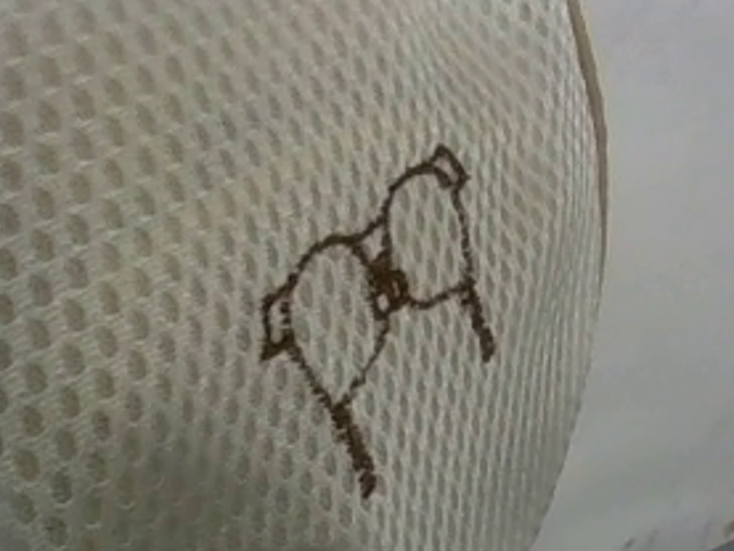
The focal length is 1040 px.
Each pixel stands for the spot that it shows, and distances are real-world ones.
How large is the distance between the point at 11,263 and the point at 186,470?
0.124 ft

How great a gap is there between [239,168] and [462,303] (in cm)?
5.6

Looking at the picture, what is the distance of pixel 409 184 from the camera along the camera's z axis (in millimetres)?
163

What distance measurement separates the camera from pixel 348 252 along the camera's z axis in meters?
0.155

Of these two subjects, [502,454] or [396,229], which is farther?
[502,454]

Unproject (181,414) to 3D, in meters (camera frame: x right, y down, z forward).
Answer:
(-0.025, 0.018, 0.134)

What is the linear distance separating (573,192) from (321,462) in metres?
0.075

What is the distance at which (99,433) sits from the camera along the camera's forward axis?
0.410 feet

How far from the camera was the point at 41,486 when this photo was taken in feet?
0.390

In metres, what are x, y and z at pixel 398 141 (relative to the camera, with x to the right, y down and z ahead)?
(0.004, -0.020, 0.160)

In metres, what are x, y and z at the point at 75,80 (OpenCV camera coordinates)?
(-0.034, -0.022, 0.121)

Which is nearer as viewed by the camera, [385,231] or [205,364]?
[205,364]

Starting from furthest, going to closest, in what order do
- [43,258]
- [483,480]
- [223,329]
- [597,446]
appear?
[597,446] → [483,480] → [223,329] → [43,258]

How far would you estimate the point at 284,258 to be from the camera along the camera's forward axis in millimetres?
145

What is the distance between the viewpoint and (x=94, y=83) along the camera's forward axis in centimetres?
12.3

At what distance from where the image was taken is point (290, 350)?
14.8 centimetres

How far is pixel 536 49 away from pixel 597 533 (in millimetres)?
391

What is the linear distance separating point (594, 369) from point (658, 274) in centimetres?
6.1

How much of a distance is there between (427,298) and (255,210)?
0.137 feet

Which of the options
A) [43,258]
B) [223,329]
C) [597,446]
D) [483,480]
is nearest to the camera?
[43,258]

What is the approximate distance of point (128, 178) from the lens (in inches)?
4.92

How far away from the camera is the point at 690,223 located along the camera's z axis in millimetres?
522

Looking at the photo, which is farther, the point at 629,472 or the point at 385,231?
the point at 629,472
